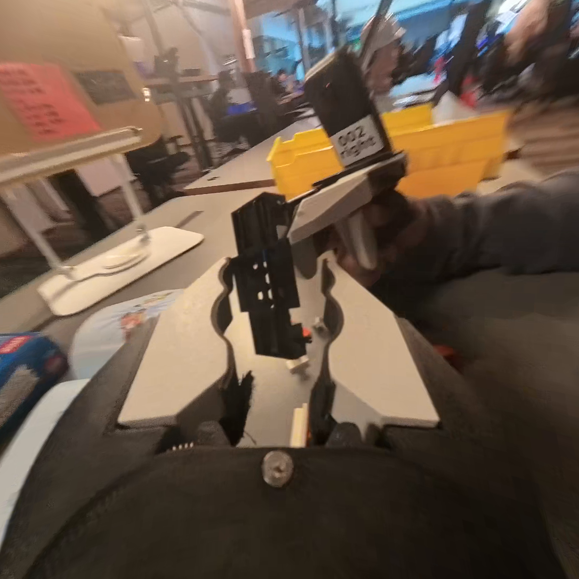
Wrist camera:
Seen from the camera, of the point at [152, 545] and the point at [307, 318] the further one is the point at [307, 318].
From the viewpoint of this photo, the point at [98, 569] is 3.8 centimetres away.
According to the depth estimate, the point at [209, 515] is 4.4 centimetres from the camera.
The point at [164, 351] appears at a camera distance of 7.8 centimetres.
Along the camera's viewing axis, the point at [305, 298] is 26.9 centimetres out.
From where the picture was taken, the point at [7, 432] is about 19.7 centimetres away.
